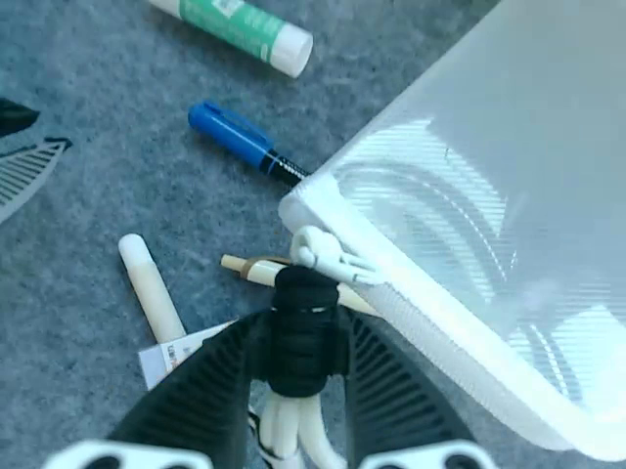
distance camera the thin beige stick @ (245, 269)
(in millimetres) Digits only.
195

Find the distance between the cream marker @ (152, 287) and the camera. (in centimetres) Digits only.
19.3

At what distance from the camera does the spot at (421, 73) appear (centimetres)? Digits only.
21.3

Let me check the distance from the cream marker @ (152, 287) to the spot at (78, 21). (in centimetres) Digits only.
13.5

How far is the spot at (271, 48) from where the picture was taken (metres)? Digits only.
0.197

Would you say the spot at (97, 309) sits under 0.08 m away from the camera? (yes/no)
No

